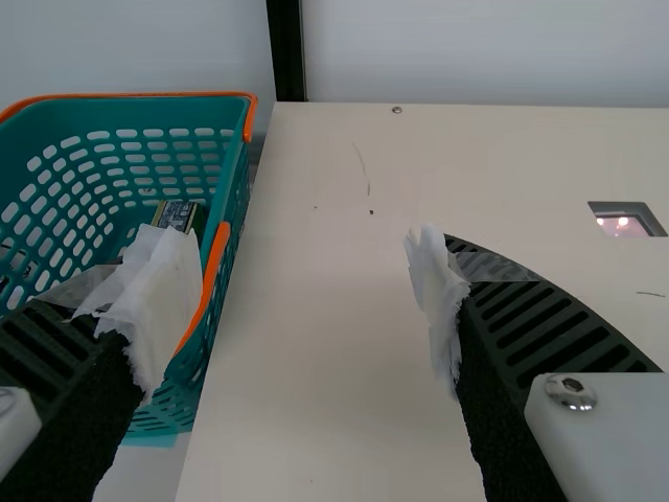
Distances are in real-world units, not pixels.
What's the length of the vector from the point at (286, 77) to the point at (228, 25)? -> about 0.106 m
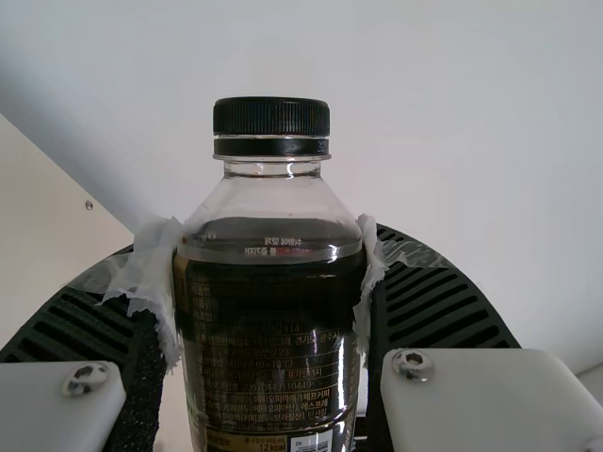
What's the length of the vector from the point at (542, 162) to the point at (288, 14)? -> about 0.506 m
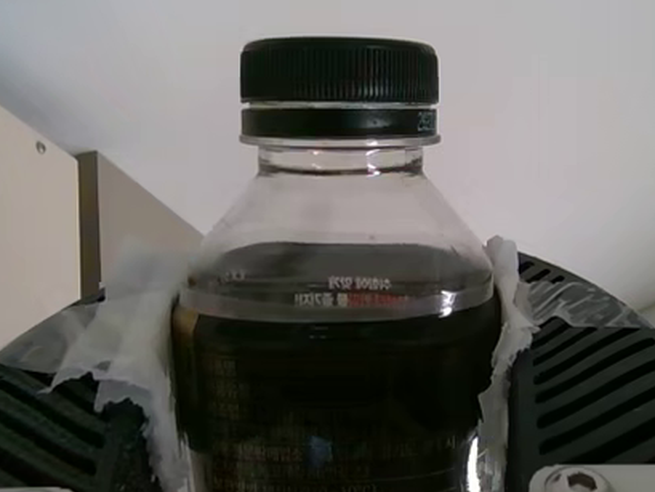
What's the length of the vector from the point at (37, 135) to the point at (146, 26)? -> about 0.207 m
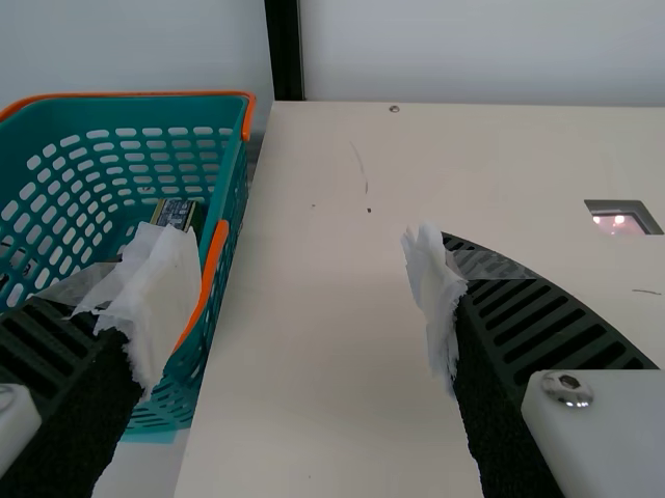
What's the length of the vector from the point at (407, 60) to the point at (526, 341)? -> about 0.574 m
